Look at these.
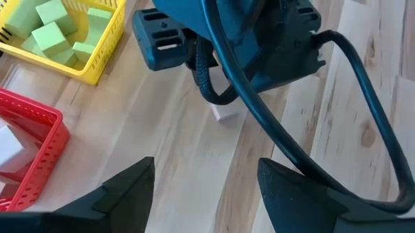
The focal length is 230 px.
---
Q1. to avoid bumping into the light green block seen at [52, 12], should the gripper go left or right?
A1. right

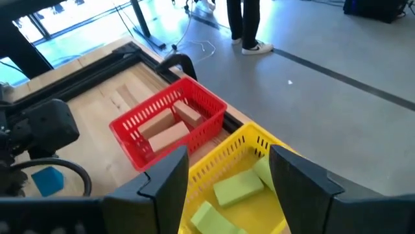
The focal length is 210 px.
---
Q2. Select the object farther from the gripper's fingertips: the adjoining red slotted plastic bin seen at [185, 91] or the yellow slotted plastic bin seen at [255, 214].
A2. the adjoining red slotted plastic bin

